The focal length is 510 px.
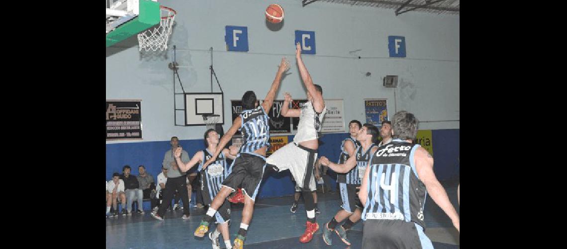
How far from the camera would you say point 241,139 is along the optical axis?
11.0m

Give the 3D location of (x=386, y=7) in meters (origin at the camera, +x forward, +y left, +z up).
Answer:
(18.19, -3.66, 4.15)

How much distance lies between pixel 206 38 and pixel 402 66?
7.39 meters

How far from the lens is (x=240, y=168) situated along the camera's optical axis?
7027 mm

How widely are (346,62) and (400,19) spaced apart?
2986mm

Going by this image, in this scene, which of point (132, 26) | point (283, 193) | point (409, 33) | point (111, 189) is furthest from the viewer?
point (409, 33)

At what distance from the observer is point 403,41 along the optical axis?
60.8 ft

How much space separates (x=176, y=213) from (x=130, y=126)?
9.55 feet

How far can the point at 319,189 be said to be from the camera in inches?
628

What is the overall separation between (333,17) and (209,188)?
35.6 ft

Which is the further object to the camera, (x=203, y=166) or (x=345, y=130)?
(x=345, y=130)

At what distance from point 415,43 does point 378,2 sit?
227 centimetres

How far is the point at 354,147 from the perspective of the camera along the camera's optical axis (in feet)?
28.9

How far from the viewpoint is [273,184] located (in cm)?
1571

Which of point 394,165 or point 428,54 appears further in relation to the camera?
point 428,54

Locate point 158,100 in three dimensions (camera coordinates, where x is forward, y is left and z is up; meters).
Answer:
(14.34, 3.49, 0.67)

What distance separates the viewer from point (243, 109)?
746 cm

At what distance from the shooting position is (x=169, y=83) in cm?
1446

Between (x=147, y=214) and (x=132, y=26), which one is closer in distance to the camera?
(x=132, y=26)

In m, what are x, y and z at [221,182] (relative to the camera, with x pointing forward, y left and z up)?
(7.74, 0.94, -0.87)

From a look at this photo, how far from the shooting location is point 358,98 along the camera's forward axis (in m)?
17.5

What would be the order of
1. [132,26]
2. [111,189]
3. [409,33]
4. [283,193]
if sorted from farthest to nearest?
[409,33] → [283,193] → [111,189] → [132,26]

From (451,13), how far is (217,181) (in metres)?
15.1
